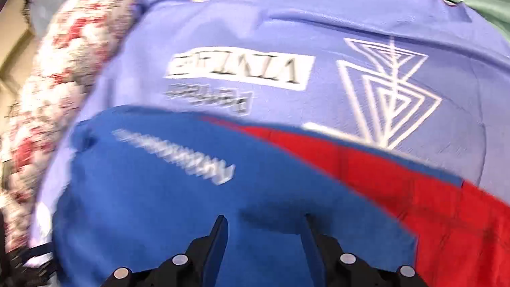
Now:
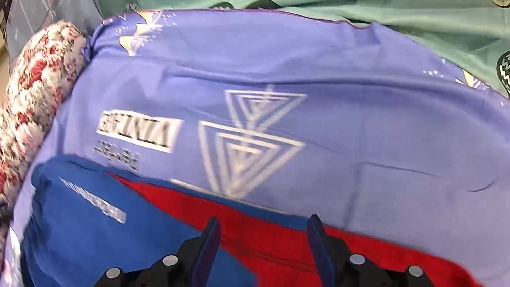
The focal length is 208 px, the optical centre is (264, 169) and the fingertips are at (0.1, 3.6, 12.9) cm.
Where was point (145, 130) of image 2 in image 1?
[257, 65]
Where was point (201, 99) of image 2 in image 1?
[321, 42]
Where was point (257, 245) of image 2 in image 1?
[419, 201]
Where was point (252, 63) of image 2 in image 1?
[364, 17]
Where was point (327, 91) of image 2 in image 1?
[443, 55]
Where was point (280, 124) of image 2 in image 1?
[418, 77]
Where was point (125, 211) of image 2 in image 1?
[234, 164]
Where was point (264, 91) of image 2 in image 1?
[387, 44]
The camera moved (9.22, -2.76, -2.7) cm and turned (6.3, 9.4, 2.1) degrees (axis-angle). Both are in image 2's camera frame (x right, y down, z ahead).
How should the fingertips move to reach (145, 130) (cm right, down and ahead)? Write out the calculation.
Same point in image 1: (257, 65)
Lens distortion: too large to triangulate
Depth ≈ 19.5 cm
Right of the camera ≈ -12.9 cm
Down from the camera ≈ -4.2 cm
Offset = (right, down, depth) - fingertips = (-12.9, -4.2, 19.5) - (0.1, 3.6, 12.9) = (-13.0, -7.8, 6.6) cm
Between the fingers? no
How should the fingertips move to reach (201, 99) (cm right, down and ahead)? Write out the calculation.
Same point in image 1: (321, 42)
Lens distortion: too large to triangulate
Depth ≈ 21.4 cm
Right of the camera ≈ -7.0 cm
Down from the camera ≈ -7.7 cm
Offset = (right, down, depth) - fingertips = (-7.0, -7.7, 21.4) - (0.1, 3.6, 12.9) = (-7.1, -11.3, 8.5) cm
Between the fingers? no
